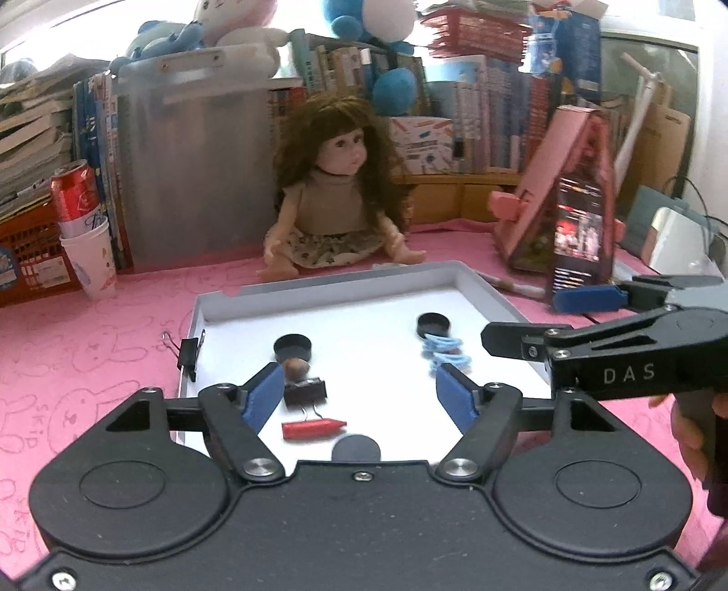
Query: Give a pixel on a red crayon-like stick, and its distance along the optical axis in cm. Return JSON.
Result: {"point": [313, 428], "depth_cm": 22.2}
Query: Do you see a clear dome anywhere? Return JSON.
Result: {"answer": false}
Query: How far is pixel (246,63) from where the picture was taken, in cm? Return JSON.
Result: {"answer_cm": 38.6}
